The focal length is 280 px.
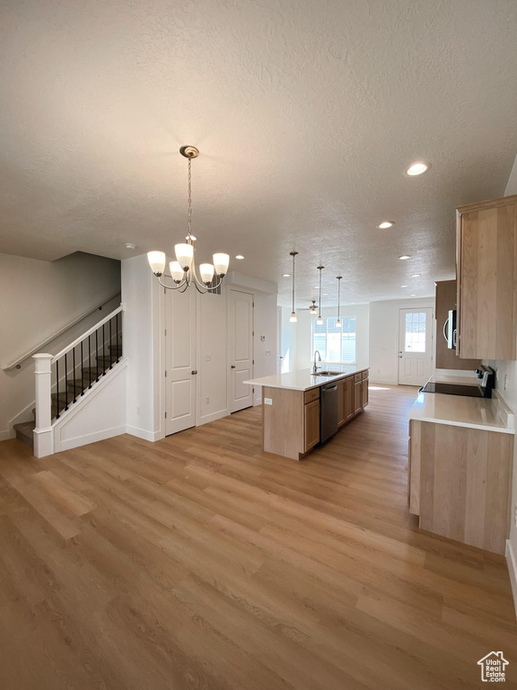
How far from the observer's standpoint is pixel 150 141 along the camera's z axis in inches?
68.8

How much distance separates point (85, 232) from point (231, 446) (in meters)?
3.23

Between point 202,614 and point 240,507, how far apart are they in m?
0.96

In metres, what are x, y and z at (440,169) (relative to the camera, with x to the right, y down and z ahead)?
(1.33, -1.29, 2.04)

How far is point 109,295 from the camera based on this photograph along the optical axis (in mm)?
5457

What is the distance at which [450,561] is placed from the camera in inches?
73.3

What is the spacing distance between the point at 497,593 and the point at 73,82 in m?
3.58

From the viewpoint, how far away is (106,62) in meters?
1.25

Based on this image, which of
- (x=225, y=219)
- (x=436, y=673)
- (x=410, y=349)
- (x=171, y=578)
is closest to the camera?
(x=436, y=673)

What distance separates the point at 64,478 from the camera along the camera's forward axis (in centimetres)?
295

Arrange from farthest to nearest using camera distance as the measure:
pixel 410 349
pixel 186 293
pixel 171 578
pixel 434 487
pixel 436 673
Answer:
1. pixel 410 349
2. pixel 186 293
3. pixel 434 487
4. pixel 171 578
5. pixel 436 673

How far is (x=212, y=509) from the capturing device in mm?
2406

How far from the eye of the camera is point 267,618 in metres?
1.47

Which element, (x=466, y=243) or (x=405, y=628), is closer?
(x=405, y=628)

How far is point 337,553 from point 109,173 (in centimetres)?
321

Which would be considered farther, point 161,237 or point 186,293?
point 186,293

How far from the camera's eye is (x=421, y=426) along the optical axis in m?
2.20

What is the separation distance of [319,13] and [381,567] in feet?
9.42

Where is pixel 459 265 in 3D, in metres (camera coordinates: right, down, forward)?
(1.46, -0.58, 2.02)

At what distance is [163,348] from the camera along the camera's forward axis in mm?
4168

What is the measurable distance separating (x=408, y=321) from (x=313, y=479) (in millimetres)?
7187

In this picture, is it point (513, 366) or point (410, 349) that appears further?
point (410, 349)

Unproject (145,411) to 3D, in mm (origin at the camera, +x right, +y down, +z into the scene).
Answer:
(-1691, 991, 4172)
